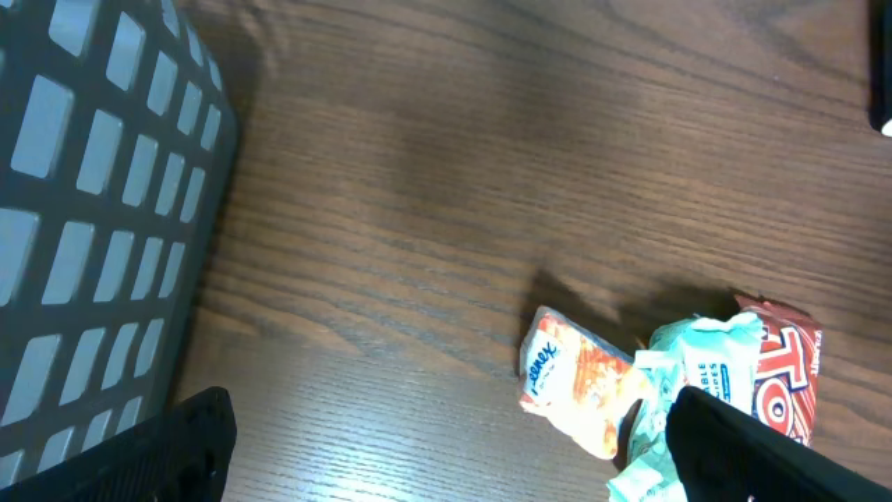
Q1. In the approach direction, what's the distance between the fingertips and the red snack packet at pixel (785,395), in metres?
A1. 0.111 m.

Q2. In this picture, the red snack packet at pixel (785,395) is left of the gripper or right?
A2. Right.

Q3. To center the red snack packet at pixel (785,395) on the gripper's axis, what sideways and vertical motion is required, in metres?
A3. Right 0.180 m; down 0.102 m.

